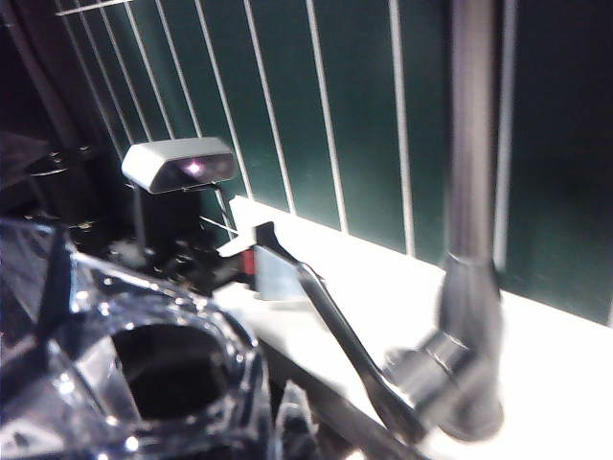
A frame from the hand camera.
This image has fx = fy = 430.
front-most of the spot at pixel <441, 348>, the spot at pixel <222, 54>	The spot at pixel <441, 348>.
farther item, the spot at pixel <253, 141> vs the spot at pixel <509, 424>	The spot at pixel <253, 141>.
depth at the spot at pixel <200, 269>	31.2 cm.
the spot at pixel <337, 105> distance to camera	37.0 cm.
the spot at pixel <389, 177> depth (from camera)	36.6 cm.
